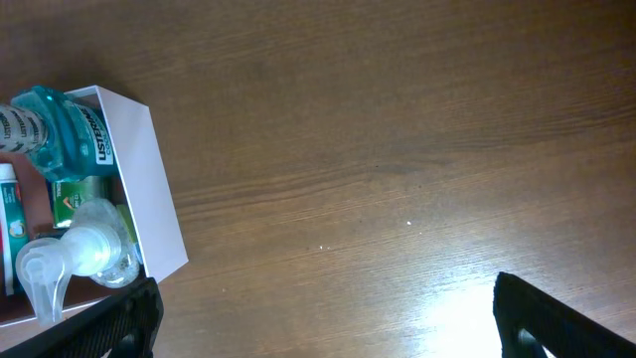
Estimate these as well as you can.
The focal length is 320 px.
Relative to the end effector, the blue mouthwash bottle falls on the left.
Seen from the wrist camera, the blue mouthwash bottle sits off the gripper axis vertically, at 0.4 centimetres up.
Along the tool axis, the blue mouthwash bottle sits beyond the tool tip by 16.5 centimetres.
